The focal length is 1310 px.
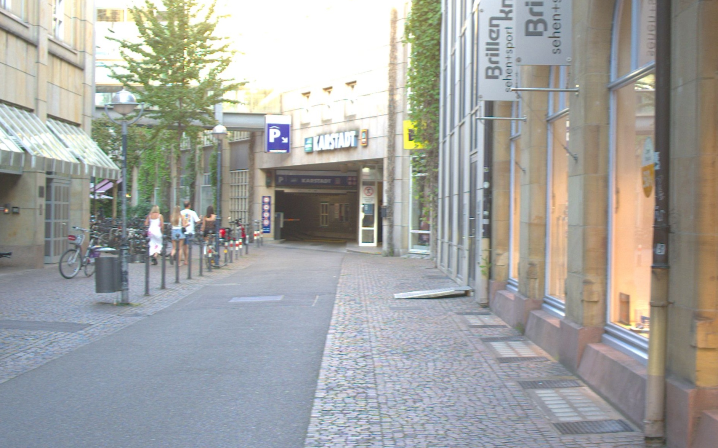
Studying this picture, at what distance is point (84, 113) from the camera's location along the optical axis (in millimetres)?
35883

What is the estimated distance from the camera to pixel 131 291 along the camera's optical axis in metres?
21.5

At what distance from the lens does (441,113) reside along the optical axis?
33.4 metres

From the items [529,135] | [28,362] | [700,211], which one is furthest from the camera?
[529,135]

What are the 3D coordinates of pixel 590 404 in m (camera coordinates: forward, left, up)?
(9.99, -1.77, -1.37)

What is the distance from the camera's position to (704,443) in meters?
7.31

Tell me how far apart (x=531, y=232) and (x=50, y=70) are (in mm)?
19148

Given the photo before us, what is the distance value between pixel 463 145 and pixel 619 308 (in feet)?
58.0

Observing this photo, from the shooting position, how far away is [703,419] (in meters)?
7.33

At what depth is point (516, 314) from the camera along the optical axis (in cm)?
1758

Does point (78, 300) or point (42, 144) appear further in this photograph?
point (42, 144)

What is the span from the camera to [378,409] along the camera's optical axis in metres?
9.85

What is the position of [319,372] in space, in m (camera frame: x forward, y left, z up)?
(12.15, 0.36, -1.37)

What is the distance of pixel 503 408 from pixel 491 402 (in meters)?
0.38

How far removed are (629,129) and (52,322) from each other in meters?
9.66

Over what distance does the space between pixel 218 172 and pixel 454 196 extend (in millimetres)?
35742

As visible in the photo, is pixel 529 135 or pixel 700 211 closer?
pixel 700 211

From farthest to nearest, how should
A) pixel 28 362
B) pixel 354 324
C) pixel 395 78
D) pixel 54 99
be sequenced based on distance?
pixel 395 78 > pixel 54 99 > pixel 354 324 > pixel 28 362

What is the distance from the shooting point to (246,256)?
40.1m

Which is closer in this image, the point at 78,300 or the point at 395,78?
the point at 78,300

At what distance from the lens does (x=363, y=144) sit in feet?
151

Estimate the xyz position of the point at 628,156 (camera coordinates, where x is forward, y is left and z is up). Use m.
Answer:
(11.09, -2.29, 0.57)

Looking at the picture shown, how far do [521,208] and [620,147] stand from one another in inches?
307
